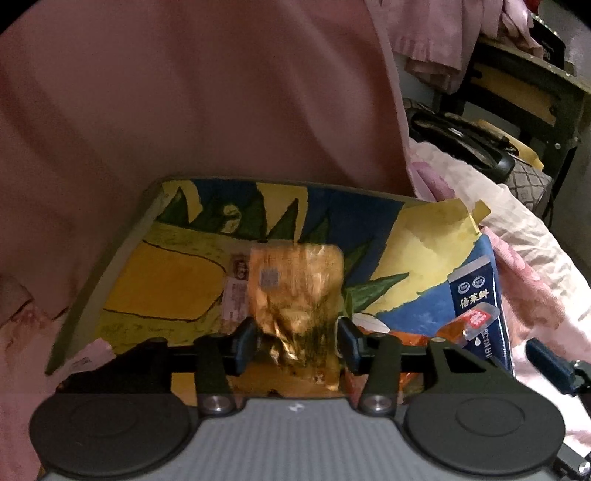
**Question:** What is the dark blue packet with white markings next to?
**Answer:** It is next to the red-orange packet, at the right side of the painted tray.

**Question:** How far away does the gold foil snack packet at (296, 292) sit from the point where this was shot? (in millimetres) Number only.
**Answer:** 150

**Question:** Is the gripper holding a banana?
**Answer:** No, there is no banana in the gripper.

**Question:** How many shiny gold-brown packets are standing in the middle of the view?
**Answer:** One

